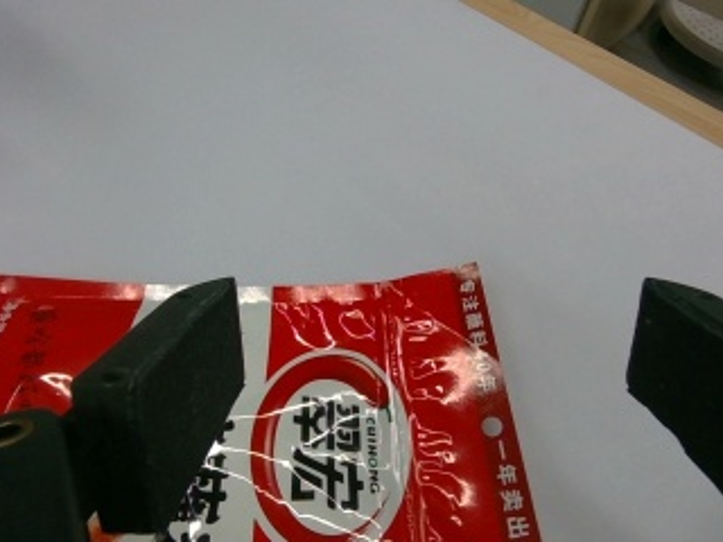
the spot at x=523, y=427 depth from viewpoint = 21.1 cm
3D distance between the spot at x=118, y=299 and the spot at x=227, y=430 = 7.9 cm
camera depth of the spot at x=382, y=407 = 20.5 cm
